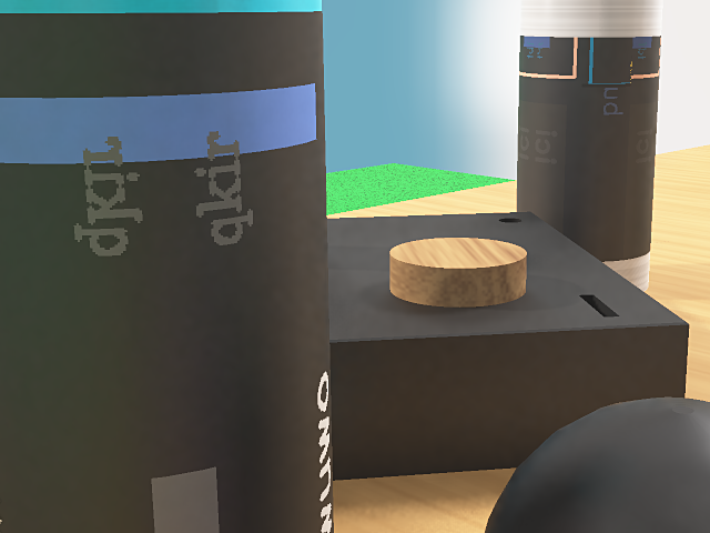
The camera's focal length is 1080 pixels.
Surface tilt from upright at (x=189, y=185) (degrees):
0
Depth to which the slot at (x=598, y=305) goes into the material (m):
0.003
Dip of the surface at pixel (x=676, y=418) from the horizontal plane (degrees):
9
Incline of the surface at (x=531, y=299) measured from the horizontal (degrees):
0
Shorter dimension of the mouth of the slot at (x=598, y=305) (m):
0.004
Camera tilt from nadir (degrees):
76
